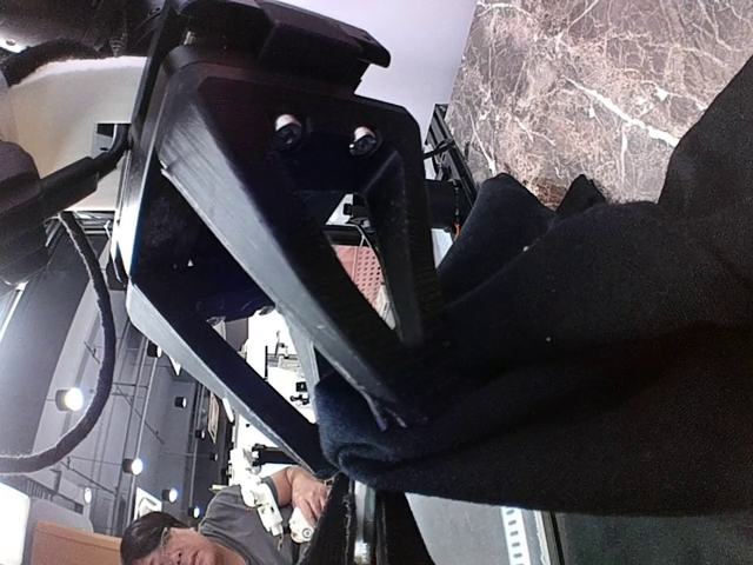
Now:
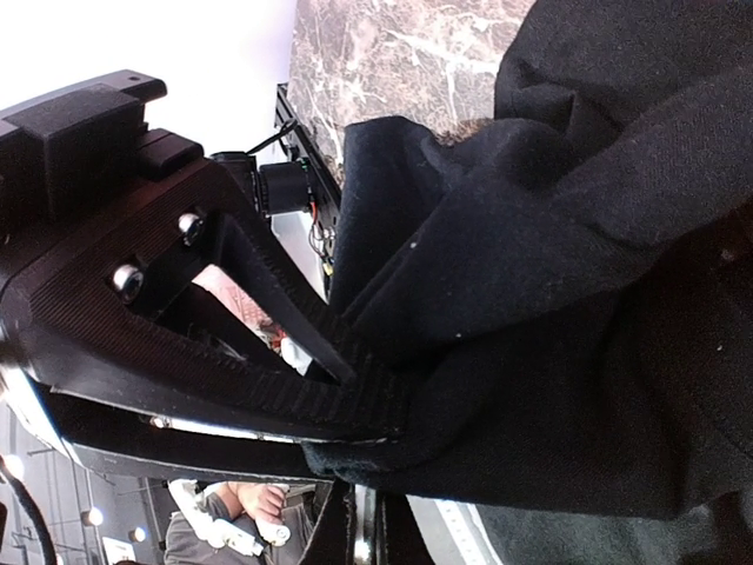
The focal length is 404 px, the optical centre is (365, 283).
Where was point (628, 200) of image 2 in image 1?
out of view
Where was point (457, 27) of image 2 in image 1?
[638, 91]
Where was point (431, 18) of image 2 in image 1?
[613, 77]
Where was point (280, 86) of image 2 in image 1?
[438, 106]
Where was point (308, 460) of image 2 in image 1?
on the gripper
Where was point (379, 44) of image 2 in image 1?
[556, 89]
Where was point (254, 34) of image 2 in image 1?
[422, 52]
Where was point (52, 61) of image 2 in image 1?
hidden
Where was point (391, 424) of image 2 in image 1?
moved
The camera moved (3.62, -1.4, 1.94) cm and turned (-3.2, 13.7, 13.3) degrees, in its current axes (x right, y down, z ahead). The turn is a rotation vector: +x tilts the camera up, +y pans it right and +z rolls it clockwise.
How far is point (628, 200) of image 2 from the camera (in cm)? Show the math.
Same point in image 1: out of view, so can't triangulate
Estimated depth: about 6.0 cm
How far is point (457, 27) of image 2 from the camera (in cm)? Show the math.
Same point in image 1: (638, 91)
Lens distortion: too large to triangulate
Estimated depth: about 20.1 cm
